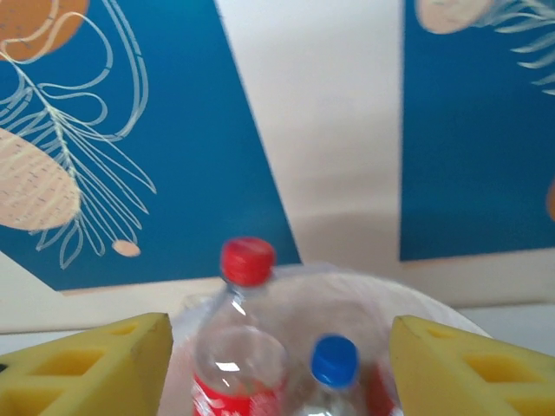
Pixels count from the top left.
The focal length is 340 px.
Prompt: Is this statement true or false: the blue-capped bottle at (x=336, y=396) is not to the right of the red-capped bottle at (x=239, y=361)?
Response: false

Prompt: To have a horizontal scan of the image reach the red-capped bottle at (x=239, y=361) only after the blue-capped bottle at (x=336, y=396), should it begin at the left or right edge?
Response: right

